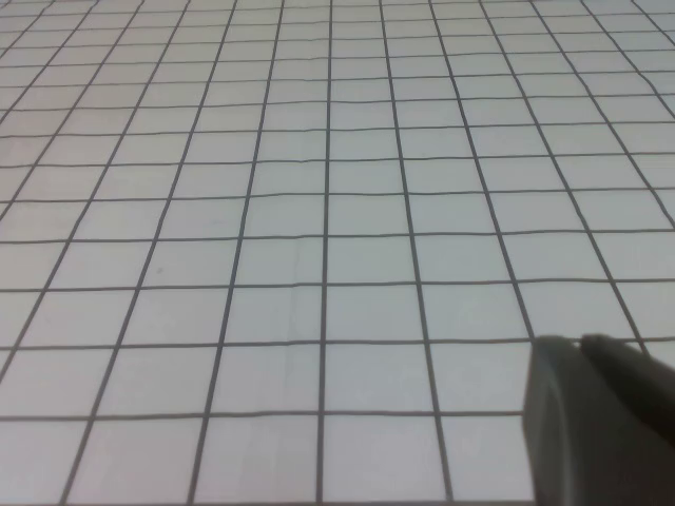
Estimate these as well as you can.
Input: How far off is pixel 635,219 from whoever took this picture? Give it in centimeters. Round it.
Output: 36 cm.
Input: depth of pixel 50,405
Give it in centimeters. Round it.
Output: 28 cm.
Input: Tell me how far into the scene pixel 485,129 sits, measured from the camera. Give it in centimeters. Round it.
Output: 44 cm.
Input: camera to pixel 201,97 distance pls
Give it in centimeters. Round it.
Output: 50 cm.
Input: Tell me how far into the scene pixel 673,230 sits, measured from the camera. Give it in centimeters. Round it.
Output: 35 cm.
